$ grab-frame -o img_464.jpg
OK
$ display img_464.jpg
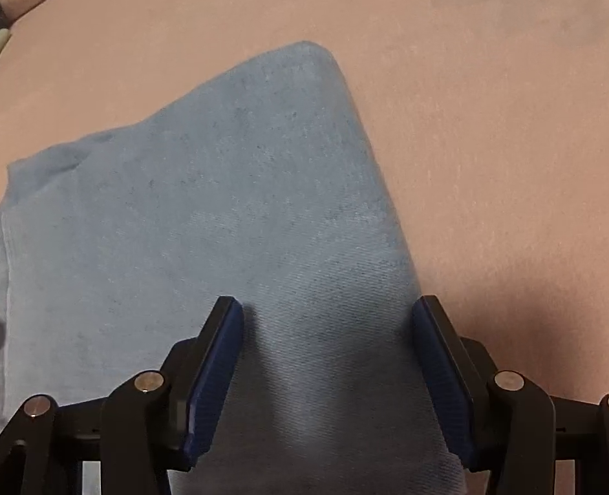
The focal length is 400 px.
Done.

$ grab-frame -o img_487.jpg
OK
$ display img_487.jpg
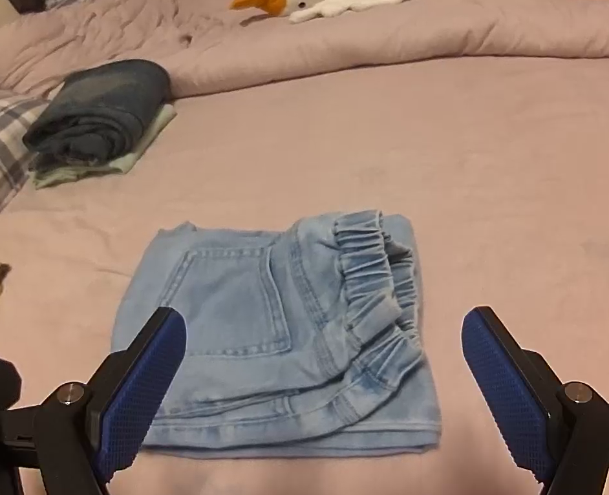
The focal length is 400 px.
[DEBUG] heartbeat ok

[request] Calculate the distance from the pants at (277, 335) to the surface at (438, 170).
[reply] 23.9 cm
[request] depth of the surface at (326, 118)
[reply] 50.9 cm
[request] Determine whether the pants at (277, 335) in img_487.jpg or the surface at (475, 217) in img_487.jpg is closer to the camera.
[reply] the pants at (277, 335) in img_487.jpg
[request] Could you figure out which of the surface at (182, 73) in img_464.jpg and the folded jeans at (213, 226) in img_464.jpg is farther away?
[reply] the surface at (182, 73) in img_464.jpg
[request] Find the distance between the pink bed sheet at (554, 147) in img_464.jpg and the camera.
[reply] 12.7 cm
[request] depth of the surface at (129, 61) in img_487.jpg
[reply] 59.0 cm
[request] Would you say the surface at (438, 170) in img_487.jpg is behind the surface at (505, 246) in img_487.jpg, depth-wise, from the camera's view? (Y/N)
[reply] Y
